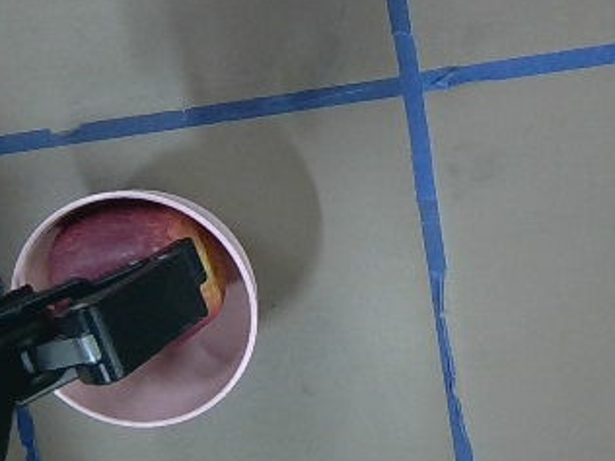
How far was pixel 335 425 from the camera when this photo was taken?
51.7cm

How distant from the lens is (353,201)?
18.81 inches

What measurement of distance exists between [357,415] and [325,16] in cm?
22.1

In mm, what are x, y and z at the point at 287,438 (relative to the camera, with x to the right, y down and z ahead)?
(-11, 117, 524)

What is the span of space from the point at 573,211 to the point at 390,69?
0.396 feet

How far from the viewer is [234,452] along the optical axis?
20.91 inches

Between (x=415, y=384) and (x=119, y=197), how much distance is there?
0.620 feet

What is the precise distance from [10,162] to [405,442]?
0.263 metres

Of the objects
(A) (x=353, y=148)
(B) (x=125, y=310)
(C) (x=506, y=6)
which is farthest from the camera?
(A) (x=353, y=148)

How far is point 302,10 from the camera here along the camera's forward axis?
453 millimetres

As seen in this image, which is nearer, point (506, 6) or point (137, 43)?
point (506, 6)

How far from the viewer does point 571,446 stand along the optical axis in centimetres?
50.0

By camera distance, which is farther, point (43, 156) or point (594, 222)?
point (43, 156)

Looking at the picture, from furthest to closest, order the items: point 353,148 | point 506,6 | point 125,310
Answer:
point 353,148 > point 506,6 > point 125,310

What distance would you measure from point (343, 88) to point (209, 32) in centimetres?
7.3

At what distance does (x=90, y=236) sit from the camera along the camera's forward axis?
0.449m

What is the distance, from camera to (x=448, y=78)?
451 millimetres

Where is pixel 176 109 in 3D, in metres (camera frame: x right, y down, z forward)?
(-0.067, -0.063, 0.477)

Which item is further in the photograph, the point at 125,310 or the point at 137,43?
the point at 137,43

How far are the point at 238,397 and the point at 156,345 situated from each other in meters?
0.199

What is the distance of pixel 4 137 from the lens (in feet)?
1.621

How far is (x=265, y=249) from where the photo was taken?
0.493 m

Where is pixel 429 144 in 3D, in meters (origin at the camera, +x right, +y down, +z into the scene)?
(0.063, -0.044, 0.463)
